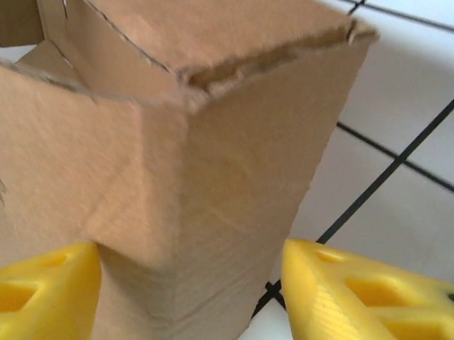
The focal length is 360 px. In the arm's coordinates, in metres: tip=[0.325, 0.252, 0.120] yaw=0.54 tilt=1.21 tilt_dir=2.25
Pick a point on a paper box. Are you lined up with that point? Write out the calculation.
Paper box: at (175, 156)
Spot straight below the gripper: (190, 259)
Offset right in the image ≈ 0.012 m (as if seen from straight overhead; perspective puts the point's pixel left of the landing spot)
Offset up in the image ≈ 0.002 m
Image right, in the arm's axes = (cos(yaw), sin(yaw)) = (cos(0.54), sin(0.54)) = (0.858, 0.514)
Image up, in the arm's axes = (-sin(yaw), cos(yaw)) = (-0.514, 0.858)
Move = offset right * image right + offset up * image up = 0.012 * (0.858, 0.514) + 0.002 * (-0.514, 0.858) = (0.009, 0.008) m
New position = tip + move = (0.325, 0.252) + (0.009, 0.008) = (0.334, 0.260) m
Distance to move = sqrt(0.009^2 + 0.008^2) = 0.012 m
Lined up (within 0.02 m)? 0.012 < 0.02, so yes
